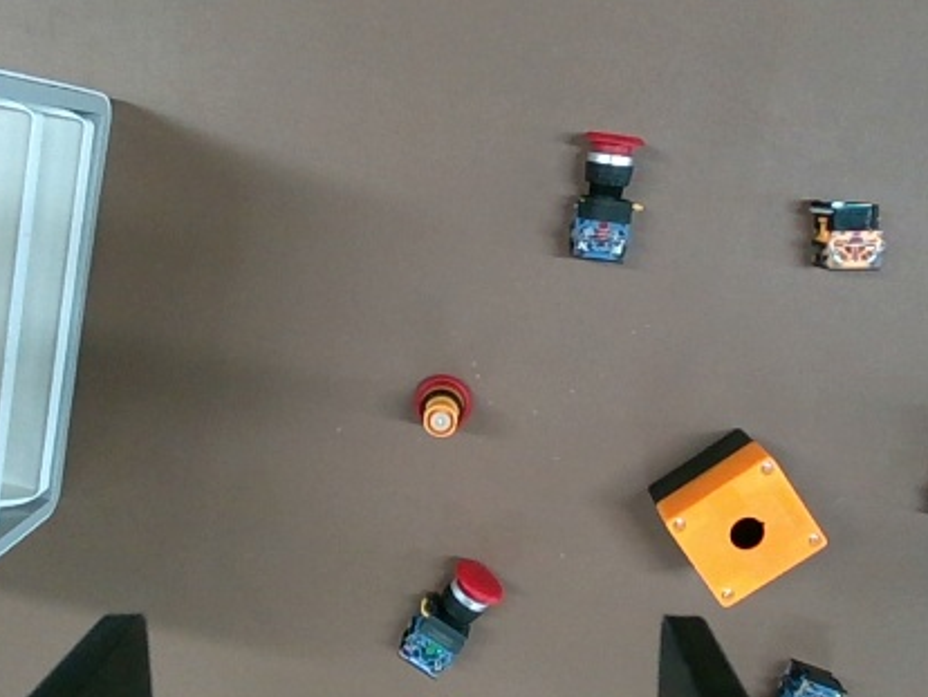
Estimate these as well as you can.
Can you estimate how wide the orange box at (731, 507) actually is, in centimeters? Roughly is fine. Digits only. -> 8
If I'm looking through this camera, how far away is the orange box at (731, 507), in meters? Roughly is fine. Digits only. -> 0.54
